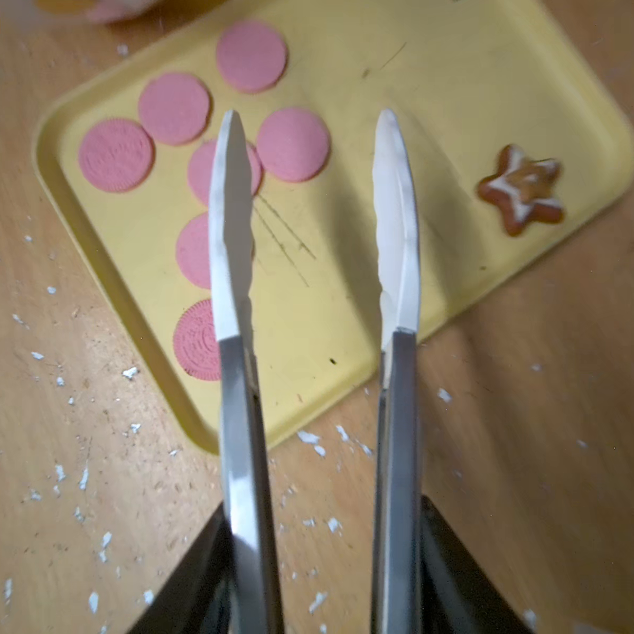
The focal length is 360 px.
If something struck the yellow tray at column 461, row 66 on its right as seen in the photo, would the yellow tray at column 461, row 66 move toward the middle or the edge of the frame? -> the middle
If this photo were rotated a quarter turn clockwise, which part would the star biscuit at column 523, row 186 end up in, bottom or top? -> bottom
